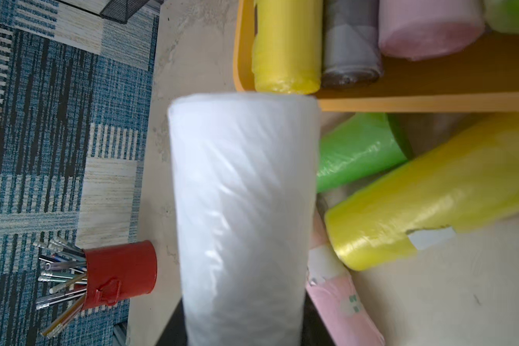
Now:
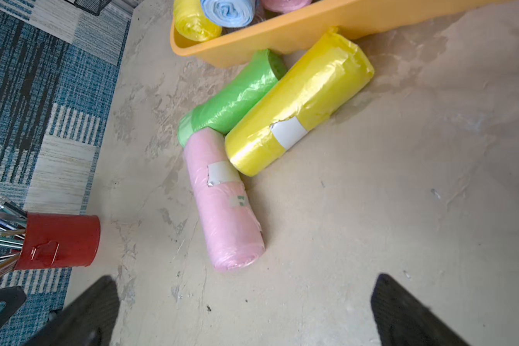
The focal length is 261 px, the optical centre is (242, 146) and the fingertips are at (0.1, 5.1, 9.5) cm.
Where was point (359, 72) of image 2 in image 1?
out of view
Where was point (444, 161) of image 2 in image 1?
out of view
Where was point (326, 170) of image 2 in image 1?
[483, 281]
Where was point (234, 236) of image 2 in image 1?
out of view
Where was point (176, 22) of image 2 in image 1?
[256, 81]
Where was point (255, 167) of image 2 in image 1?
[371, 263]
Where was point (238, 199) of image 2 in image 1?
[350, 302]
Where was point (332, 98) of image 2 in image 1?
[512, 205]
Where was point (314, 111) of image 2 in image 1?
[479, 219]
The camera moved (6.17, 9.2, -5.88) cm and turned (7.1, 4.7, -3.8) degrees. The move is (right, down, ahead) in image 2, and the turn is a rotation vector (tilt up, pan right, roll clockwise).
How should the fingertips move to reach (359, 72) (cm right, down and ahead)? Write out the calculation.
In image 1: out of view, so can't triangulate
Estimated depth ≈ 19.3 cm
Right of the camera ≈ 8.6 cm
Down from the camera ≈ -5.1 cm
Offset = (right, down, depth) - fingertips = (8.6, -5.1, 19.3) - (0.1, 5.1, 9.5) = (8.5, -10.2, 9.8) cm
Between the fingers? no
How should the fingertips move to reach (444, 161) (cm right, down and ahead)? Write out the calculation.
In image 1: out of view, so can't triangulate
Estimated depth ≈ 17.4 cm
Right of the camera = (x - centre x) * depth / focal length = (444 - 242) * 17.4 / 261 = 13.5 cm
Down from the camera = (y - centre y) * depth / focal length = (161 - 146) * 17.4 / 261 = 1.0 cm
Offset = (right, down, depth) - fingertips = (13.5, 1.0, 17.4) - (0.1, 5.1, 9.5) = (13.4, -4.1, 7.9) cm
Between the fingers? no
